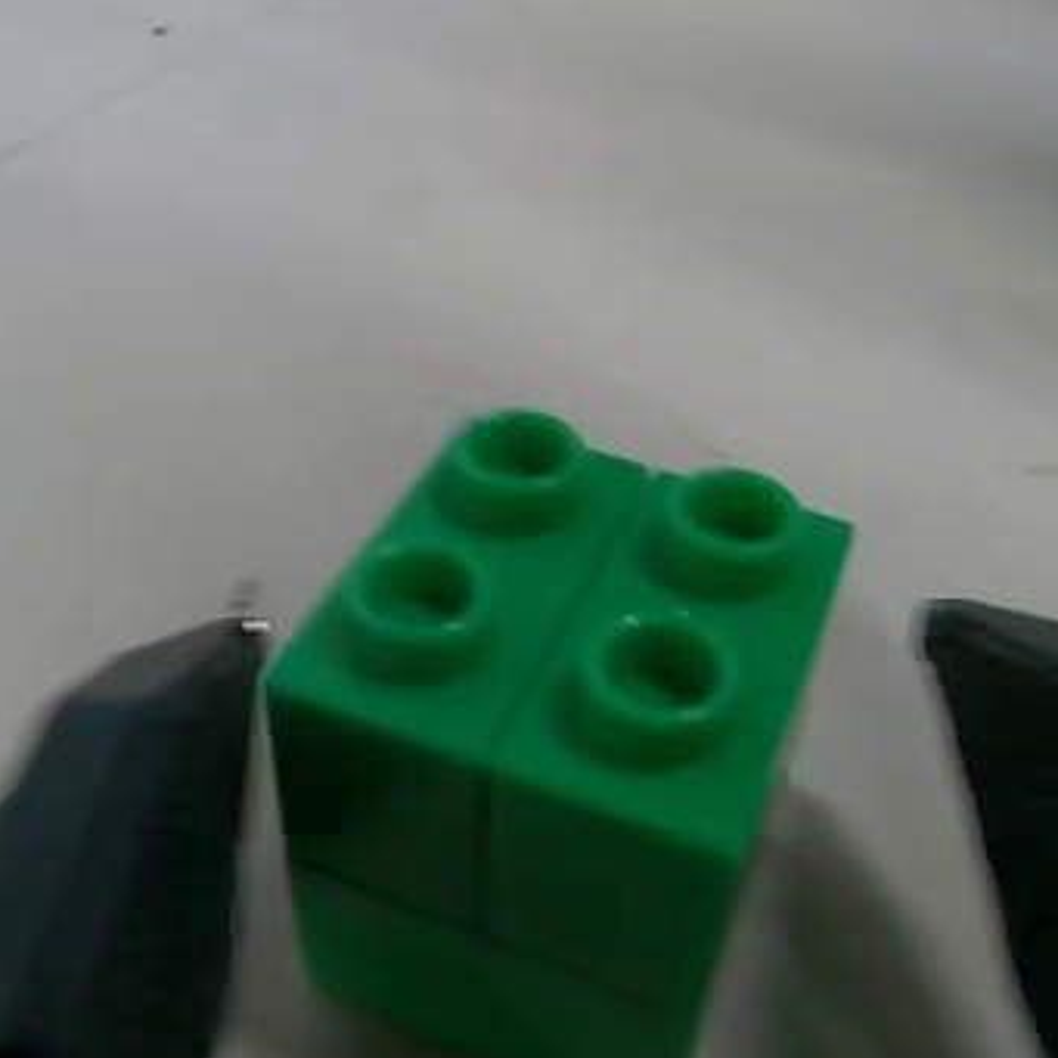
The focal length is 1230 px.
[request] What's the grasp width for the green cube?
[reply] 3.5 centimeters
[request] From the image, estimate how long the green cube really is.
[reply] 5.0 centimeters
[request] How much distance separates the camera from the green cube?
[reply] 7.8 centimeters
